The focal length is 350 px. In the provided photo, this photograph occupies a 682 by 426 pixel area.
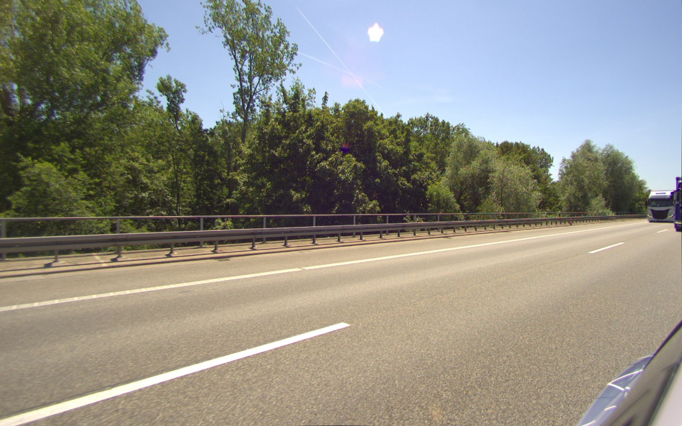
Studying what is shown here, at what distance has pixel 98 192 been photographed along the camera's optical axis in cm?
2836

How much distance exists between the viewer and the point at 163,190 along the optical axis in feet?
121

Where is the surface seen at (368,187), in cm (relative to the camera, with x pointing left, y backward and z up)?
(-213, -2318, 136)

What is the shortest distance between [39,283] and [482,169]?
41391 mm

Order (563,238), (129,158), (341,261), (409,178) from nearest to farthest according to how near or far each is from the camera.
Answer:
1. (341,261)
2. (563,238)
3. (409,178)
4. (129,158)

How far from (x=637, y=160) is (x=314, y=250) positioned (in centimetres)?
8147

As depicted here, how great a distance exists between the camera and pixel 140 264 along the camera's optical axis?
29.2 feet

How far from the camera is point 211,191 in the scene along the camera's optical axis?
3362 cm

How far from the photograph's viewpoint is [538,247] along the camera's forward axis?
13219 mm

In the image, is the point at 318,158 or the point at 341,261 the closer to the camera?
the point at 341,261

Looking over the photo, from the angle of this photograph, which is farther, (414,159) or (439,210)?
(414,159)

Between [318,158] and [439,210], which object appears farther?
[439,210]

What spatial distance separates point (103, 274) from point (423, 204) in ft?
89.5

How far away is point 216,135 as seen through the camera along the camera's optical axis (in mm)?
38919

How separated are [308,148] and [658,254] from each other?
1555 cm

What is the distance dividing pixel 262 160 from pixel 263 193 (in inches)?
137

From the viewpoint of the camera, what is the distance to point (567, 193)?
54.4 m

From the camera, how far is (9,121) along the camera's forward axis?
30.9 meters

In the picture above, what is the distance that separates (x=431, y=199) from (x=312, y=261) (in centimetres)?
1705

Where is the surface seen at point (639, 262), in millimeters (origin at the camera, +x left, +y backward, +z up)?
(-8342, -9705, -1428)

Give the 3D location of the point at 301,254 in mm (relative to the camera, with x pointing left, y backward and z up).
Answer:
(1106, -11153, -1386)

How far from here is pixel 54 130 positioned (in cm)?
2591

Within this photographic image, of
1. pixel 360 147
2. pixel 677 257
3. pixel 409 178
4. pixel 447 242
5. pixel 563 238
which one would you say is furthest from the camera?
pixel 409 178
